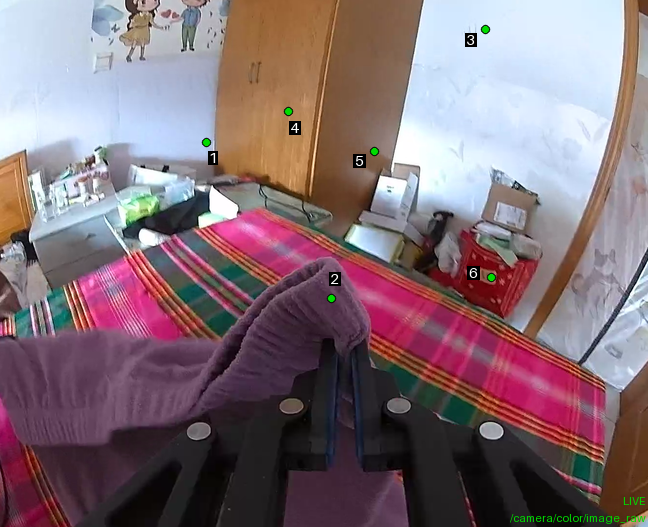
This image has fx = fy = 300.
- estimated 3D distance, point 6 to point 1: 159.8 centimetres.
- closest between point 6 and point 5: Point 6.
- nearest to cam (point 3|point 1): Point 3.
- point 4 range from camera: 104.9 centimetres.
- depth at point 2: 10.7 centimetres.
